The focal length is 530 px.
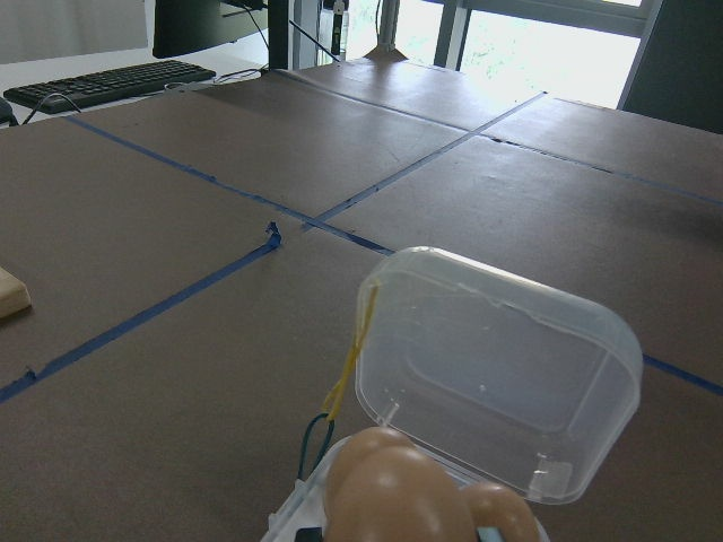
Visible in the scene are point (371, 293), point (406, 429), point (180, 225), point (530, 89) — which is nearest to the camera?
point (371, 293)

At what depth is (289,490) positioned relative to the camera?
0.263m

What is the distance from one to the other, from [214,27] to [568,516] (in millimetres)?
953

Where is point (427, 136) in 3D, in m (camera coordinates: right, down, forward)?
(0.095, -0.201, 0.764)

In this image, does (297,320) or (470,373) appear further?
(297,320)

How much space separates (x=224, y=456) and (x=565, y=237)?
405 millimetres

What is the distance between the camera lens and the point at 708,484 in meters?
0.292

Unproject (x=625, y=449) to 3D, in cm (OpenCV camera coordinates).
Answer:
(15.4, 10.3, 30.6)

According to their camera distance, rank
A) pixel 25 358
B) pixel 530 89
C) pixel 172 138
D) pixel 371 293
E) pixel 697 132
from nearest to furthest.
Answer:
1. pixel 371 293
2. pixel 25 358
3. pixel 172 138
4. pixel 697 132
5. pixel 530 89

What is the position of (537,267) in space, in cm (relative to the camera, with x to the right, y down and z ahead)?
(15.9, -0.6, 47.8)

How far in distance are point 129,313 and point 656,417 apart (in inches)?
13.98

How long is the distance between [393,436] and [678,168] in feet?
2.436

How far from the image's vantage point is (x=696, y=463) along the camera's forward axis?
0.994ft

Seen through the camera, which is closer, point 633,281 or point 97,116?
point 633,281

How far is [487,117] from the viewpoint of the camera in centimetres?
88.1

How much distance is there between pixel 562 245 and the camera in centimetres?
52.1

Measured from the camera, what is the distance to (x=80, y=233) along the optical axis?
1.455ft

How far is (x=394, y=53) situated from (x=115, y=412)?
1.128 meters

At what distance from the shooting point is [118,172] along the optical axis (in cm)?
55.2

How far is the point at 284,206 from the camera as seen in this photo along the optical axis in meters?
0.527

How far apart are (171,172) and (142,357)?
0.295 metres

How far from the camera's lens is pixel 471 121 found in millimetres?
850

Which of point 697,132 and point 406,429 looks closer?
point 406,429
